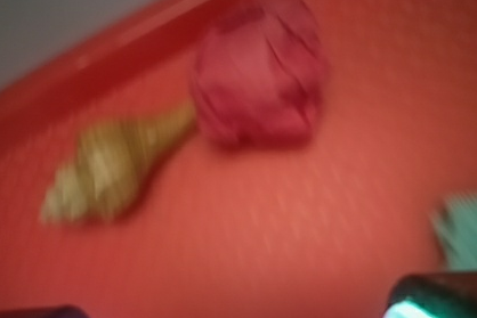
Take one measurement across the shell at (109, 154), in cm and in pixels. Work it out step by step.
Real size ≈ 3.0 cm
Edge pixels: (81, 132), (146, 184)
Size in pixels = √((146 − 81)² + (184 − 132)²) = 83 px
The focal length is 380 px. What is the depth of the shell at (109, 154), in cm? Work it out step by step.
Distance = focal length × real size ÷ size in pixels = 380 × 3.0 ÷ 83 = 13.7 cm
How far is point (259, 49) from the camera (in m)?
0.12
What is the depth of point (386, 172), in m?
0.14
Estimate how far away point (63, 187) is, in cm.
13.4
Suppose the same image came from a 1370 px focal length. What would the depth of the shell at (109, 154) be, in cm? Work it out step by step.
Distance = focal length × real size ÷ size in pixels = 1370 × 3.0 ÷ 83 = 49.5 cm
